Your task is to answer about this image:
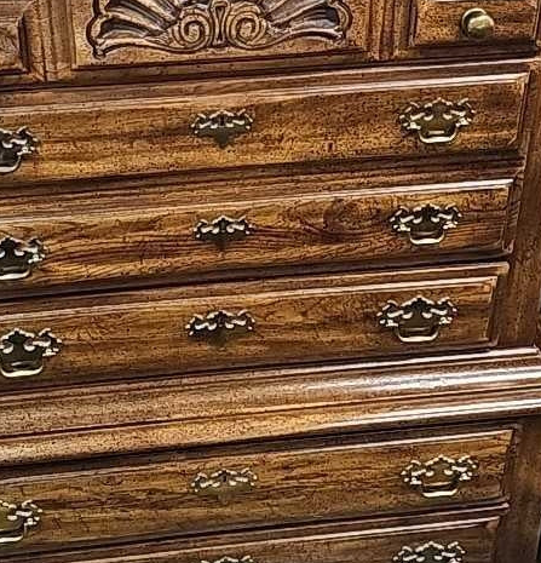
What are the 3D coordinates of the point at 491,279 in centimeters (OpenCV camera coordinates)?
(29, 0, 152)

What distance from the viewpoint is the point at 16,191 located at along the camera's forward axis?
133 cm

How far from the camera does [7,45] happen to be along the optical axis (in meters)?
1.21

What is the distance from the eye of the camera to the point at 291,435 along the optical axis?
60.9 inches

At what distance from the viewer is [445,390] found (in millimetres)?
1589

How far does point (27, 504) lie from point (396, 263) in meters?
0.60

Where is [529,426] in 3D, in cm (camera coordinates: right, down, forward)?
(36, 20, 165)

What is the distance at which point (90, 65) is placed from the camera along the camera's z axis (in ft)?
4.09

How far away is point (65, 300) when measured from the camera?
1.43m

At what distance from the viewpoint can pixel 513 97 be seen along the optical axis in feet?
4.48

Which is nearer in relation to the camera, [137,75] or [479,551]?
[137,75]

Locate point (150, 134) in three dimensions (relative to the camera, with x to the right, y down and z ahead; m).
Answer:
(-0.14, -0.17, 1.31)

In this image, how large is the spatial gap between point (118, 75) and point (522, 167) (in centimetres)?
52

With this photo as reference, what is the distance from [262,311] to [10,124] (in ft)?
1.38

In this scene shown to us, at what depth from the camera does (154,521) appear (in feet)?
5.35

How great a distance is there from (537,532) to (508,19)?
84cm

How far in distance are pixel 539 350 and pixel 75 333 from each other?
2.12ft

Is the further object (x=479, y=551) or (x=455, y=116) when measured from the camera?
(x=479, y=551)

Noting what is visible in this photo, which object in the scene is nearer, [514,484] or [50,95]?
[50,95]

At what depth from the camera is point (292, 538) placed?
170 cm

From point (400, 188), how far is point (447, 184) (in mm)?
60
